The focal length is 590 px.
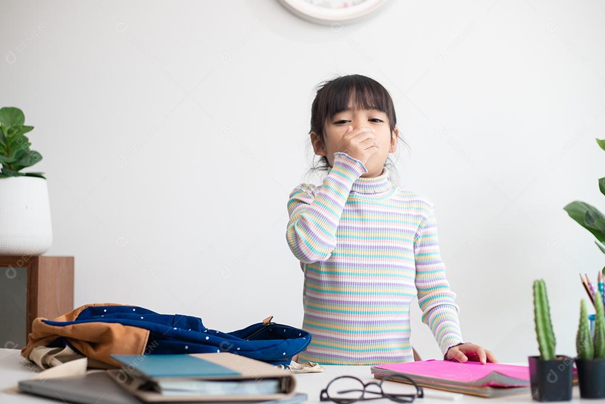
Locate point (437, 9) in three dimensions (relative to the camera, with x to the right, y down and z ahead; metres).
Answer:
(0.44, -0.63, 1.92)

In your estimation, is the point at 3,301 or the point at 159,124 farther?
the point at 159,124

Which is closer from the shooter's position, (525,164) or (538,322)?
(538,322)

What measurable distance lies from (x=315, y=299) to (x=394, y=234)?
8.3 inches

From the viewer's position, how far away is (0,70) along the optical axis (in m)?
1.80

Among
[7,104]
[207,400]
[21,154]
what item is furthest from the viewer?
[7,104]

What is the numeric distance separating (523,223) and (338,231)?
94cm

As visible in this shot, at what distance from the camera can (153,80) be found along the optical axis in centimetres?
182

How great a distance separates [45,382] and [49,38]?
4.84 ft

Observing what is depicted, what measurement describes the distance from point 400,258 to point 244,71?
92cm

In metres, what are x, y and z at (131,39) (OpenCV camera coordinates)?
(-0.53, -0.51, 1.83)

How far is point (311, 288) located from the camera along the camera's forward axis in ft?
4.00

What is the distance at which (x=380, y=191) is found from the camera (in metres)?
1.26

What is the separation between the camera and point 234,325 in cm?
178

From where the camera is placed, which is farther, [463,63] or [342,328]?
[463,63]

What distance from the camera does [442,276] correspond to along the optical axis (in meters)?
1.22

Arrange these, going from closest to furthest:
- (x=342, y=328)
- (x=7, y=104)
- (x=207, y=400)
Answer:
(x=207, y=400) → (x=342, y=328) → (x=7, y=104)

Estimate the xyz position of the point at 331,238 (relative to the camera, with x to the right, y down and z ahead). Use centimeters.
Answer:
(5, 7, 110)

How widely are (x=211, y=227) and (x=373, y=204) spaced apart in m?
0.72

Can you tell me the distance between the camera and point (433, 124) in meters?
1.89

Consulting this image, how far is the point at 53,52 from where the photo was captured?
5.93 ft

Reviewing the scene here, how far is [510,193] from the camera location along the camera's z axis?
6.23 feet

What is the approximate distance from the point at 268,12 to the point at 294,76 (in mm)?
217
